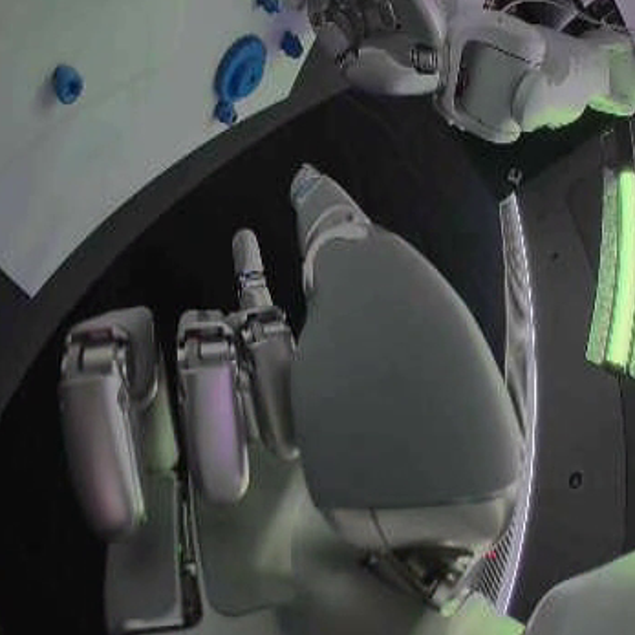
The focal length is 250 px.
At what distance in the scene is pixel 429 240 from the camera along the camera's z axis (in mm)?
1127

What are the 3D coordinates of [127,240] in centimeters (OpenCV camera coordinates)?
(-22.9, -6.9, 23.7)

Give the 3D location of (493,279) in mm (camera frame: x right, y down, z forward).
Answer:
(1251, -192, 1483)

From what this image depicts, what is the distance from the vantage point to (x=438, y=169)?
138.1 centimetres

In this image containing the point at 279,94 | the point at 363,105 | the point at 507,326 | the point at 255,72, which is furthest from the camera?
the point at 507,326

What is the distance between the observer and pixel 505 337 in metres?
1.431

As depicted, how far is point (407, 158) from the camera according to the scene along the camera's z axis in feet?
3.946

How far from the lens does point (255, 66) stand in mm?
180

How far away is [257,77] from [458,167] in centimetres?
196.4

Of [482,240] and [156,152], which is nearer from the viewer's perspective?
[156,152]

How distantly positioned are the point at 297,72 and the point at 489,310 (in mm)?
1572

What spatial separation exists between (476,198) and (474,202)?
7.9 cm

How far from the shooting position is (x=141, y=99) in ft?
0.394

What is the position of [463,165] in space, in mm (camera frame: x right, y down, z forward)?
(1226, -980, 1666)

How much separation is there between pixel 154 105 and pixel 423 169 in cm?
148.1

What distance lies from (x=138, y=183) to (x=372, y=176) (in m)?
1.005

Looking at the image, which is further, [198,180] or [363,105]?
[363,105]

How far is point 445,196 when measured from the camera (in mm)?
1341

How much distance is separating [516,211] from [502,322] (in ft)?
3.486

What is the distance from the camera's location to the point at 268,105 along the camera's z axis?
300mm

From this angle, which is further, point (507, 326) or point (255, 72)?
point (507, 326)

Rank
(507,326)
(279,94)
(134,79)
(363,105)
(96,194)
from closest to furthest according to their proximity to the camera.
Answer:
(134,79)
(96,194)
(279,94)
(363,105)
(507,326)

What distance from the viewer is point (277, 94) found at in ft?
0.973
